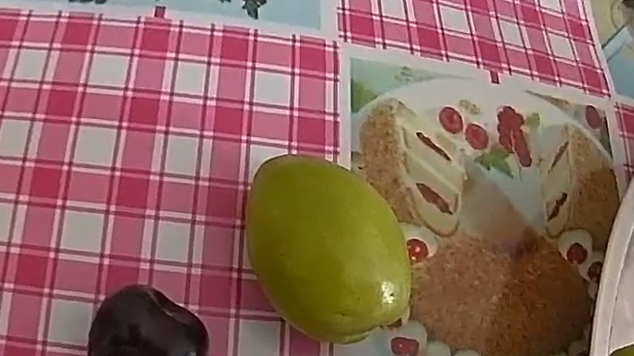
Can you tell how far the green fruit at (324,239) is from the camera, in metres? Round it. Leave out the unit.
0.14

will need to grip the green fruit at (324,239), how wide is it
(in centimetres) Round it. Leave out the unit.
4

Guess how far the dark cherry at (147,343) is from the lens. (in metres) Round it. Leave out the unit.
0.13

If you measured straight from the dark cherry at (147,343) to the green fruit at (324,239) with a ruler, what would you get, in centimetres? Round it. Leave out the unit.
5

